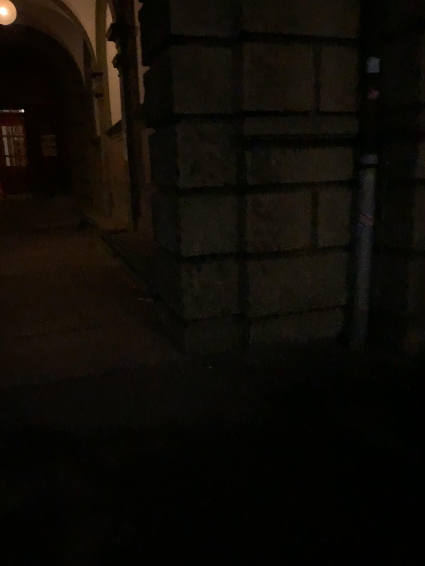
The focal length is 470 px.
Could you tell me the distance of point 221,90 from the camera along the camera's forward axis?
3.38 m

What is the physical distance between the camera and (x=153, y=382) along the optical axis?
3.31 meters

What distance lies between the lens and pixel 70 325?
4.43m

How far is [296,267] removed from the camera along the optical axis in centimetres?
371

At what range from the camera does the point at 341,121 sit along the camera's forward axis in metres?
3.56

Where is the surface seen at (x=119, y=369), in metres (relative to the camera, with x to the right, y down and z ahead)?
(-0.69, 0.69, 3.54)

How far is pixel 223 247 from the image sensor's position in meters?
3.61

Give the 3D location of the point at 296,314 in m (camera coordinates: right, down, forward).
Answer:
(0.69, 0.30, 3.81)

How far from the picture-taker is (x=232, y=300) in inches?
146

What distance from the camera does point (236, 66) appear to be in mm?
3307

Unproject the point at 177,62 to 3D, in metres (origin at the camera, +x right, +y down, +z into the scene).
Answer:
(-0.24, -1.48, 3.26)

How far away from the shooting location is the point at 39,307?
16.0 ft

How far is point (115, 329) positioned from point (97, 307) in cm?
67

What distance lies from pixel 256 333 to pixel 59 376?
1.52 m

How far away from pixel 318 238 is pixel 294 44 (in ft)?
4.64

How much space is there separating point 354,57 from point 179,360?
2602 mm
